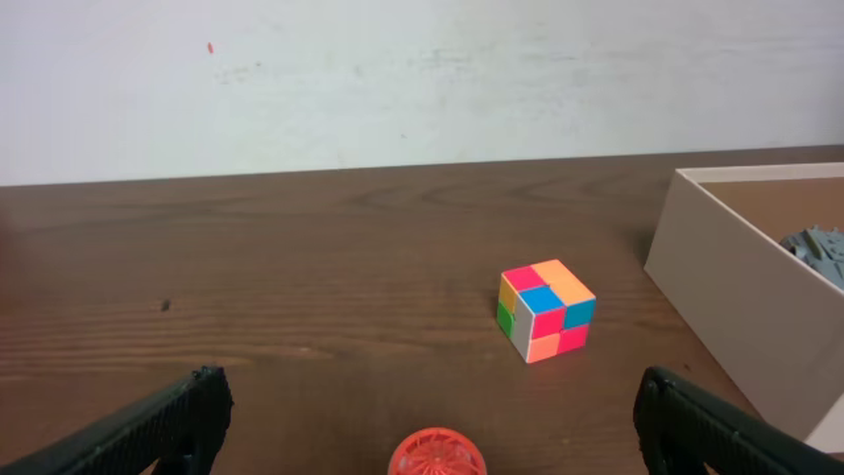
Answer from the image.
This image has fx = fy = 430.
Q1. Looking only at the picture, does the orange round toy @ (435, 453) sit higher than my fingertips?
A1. no

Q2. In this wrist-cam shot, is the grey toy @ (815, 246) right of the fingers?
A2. yes

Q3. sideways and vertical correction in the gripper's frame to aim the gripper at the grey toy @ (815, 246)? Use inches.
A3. right by 11.1 inches / down by 2.7 inches

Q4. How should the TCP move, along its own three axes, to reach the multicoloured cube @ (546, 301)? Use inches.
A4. right by 3.3 inches / down by 3.8 inches / forward by 6.8 inches

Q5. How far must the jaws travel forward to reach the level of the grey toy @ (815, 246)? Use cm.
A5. 20.3 centimeters

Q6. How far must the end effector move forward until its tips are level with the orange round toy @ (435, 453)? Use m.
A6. 0.084 meters

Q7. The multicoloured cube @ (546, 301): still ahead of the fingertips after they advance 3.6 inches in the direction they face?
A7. yes

